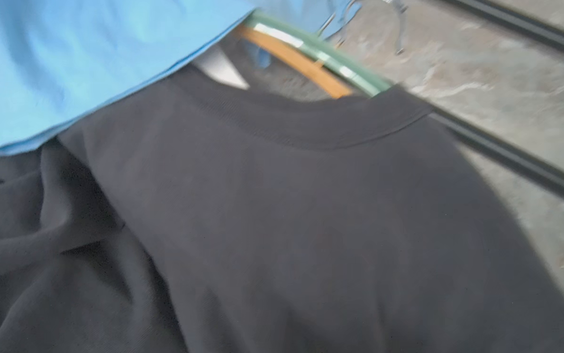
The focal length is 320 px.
the spot at (377, 32) depth (centimeters) = 42.2
the spot at (367, 28) depth (centimeters) = 42.6
the spot at (28, 158) depth (centimeters) = 18.8
